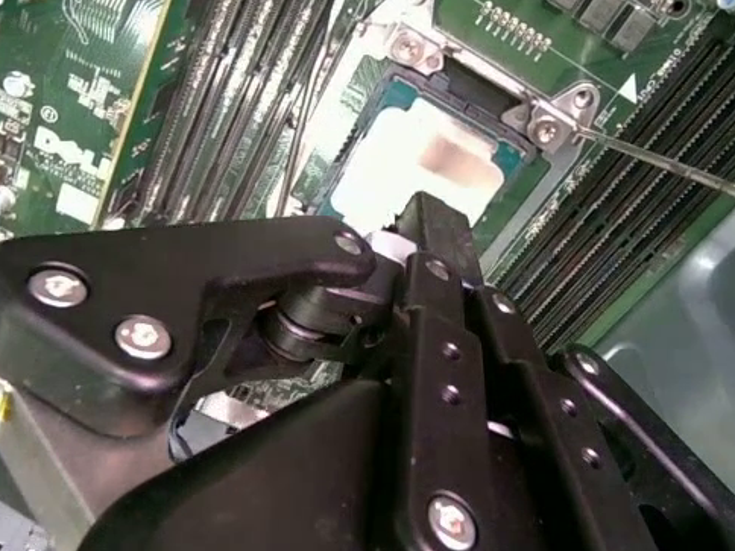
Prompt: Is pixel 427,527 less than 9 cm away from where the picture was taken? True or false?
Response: true

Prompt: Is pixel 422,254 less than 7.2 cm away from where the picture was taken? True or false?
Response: false

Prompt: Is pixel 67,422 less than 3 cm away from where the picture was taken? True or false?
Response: false

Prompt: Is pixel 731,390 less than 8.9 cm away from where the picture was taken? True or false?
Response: false

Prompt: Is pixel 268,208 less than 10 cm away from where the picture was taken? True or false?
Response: false

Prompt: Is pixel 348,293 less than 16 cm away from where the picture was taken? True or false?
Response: true

